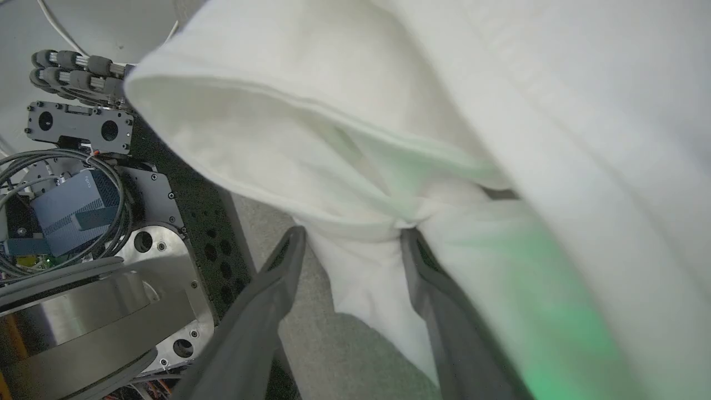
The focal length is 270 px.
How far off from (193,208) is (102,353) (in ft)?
0.41

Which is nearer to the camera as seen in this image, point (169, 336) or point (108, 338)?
point (108, 338)

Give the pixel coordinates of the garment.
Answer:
[389, 111]

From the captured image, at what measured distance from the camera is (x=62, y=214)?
0.783 ft

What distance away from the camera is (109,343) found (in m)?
0.18

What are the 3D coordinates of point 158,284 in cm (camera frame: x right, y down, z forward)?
(-17.5, 7.6, 24.1)

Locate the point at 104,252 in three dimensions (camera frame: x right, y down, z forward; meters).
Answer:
(-0.224, 0.047, 0.238)

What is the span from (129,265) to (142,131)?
12.1 centimetres

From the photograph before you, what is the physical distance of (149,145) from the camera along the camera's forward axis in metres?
0.24

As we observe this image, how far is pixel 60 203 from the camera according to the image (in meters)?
0.24

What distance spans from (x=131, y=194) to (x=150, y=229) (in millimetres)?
39

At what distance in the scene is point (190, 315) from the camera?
0.774 ft

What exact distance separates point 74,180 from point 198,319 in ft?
0.55

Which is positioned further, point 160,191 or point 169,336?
point 160,191

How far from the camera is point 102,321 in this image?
0.595 ft

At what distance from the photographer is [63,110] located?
232 millimetres

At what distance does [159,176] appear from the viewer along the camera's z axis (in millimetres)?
244
